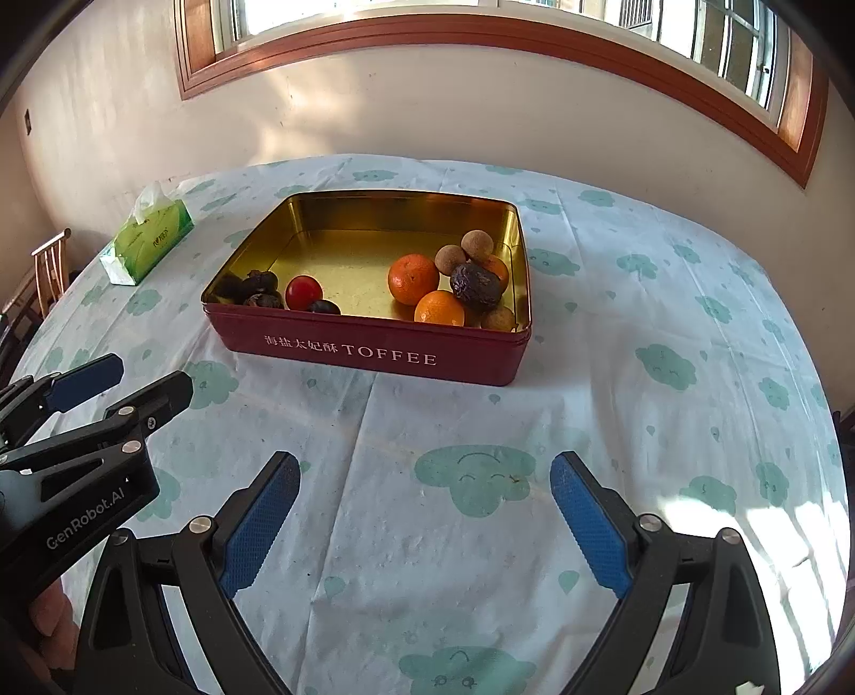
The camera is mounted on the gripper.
> Before the grasp: does the dark wrinkled fruit seen at x=476, y=285 fit within a 0.06 m grip aperture?
Yep
> How much distance separates the camera from the cloth in meters? Roughly is fine.
0.23 m
> Depth-wise, which is further back, the dark wrinkled fruit seen at x=476, y=285 or the green tissue pack?
The green tissue pack
